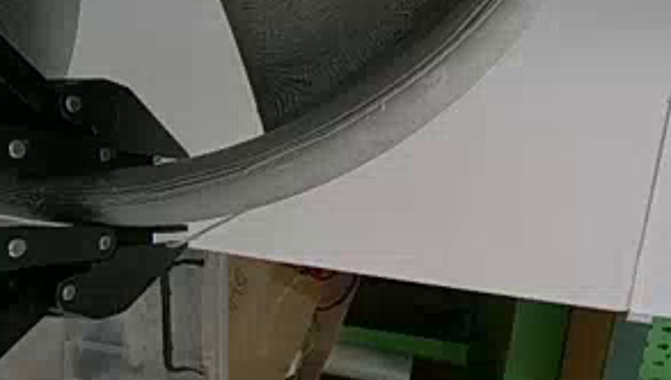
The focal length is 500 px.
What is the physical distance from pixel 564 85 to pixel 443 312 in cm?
105.6

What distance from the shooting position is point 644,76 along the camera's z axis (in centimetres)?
34.5

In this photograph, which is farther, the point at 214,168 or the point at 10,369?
the point at 10,369

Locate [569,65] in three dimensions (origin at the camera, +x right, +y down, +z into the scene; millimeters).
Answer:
(176, -94, 357)

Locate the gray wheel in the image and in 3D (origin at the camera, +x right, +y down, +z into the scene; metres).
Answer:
[358,136], at (0.006, -0.012, 0.112)

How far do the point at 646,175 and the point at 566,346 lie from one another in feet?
0.758

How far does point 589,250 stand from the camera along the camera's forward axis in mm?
375

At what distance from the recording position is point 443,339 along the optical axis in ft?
3.936

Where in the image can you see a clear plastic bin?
(140,321)

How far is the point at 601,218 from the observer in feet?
1.210

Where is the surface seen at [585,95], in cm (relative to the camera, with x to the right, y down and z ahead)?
(18.9, -7.2, 35.7)

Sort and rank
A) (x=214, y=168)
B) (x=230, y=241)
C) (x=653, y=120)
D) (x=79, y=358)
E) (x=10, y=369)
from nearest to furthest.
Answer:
1. (x=214, y=168)
2. (x=653, y=120)
3. (x=230, y=241)
4. (x=10, y=369)
5. (x=79, y=358)

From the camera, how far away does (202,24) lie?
0.424m

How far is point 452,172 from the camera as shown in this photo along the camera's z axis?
392 mm

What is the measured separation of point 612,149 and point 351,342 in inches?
38.86

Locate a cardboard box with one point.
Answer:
[266, 337]

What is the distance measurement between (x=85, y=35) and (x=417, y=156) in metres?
0.307

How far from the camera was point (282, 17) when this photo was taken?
0.139m

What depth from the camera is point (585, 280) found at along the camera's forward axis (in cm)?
38.0

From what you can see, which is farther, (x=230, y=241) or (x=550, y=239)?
(x=230, y=241)
